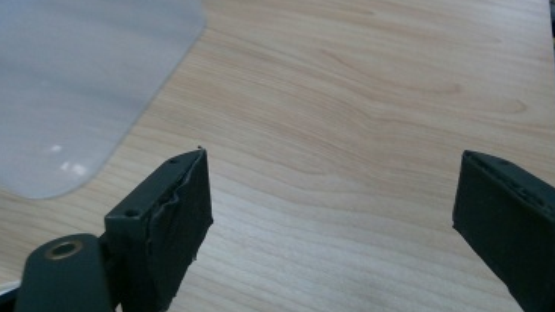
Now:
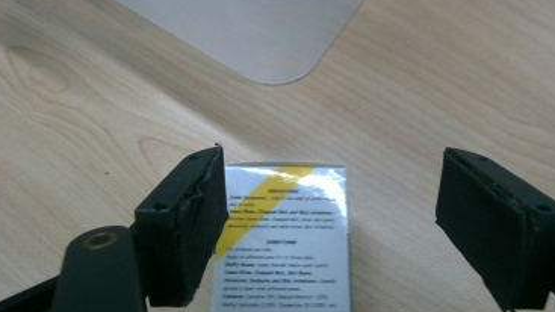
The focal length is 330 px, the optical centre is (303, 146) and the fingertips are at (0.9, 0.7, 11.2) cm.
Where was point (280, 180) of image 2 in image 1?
out of view
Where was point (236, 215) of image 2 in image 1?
out of view
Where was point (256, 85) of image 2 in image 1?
[35, 201]
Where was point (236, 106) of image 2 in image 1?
[8, 230]
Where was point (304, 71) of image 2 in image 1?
[89, 175]
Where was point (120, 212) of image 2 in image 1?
out of view
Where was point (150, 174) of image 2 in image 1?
out of view
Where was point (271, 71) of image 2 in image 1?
[52, 183]
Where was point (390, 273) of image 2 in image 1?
out of view
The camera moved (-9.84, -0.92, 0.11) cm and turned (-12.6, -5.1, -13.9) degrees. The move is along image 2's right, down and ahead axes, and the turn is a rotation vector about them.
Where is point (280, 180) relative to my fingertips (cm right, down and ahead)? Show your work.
In image 1: out of view, so can't triangulate
Depth: about 12.2 cm
Right of the camera = (x - centre x) * depth / focal length = (280 - 303) * 12.2 / 330 = -0.9 cm
Down from the camera = (y - centre y) * depth / focal length = (180 - 146) * 12.2 / 330 = 1.3 cm
Offset = (right, down, depth) - fingertips = (-0.9, 1.3, 12.2) - (0.9, 0.7, 11.2) = (-1.8, 0.6, 1.0) cm
Between the fingers? maybe
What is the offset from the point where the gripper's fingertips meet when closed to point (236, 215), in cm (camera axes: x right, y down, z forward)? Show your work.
In image 1: out of view, so can't triangulate
Depth: about 11.8 cm
Right of the camera = (x - centre x) * depth / focal length = (236 - 303) * 11.8 / 330 = -2.4 cm
Down from the camera = (y - centre y) * depth / focal length = (215 - 146) * 11.8 / 330 = 2.5 cm
Offset = (right, down, depth) - fingertips = (-2.4, 2.5, 11.8) - (0.9, 0.7, 11.2) = (-3.3, 1.8, 0.6) cm
Between the fingers? no
